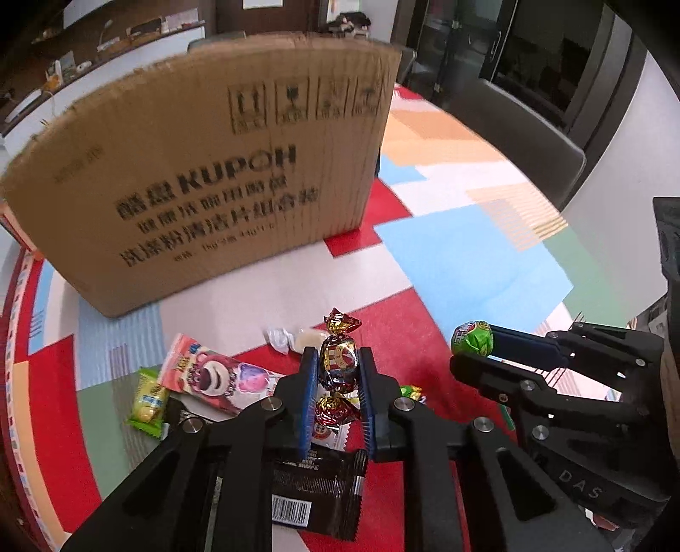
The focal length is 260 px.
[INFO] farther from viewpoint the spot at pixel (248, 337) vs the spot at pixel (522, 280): spot at pixel (522, 280)
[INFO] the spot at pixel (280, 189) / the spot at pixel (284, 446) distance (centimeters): 13
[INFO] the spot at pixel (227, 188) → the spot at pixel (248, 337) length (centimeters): 10
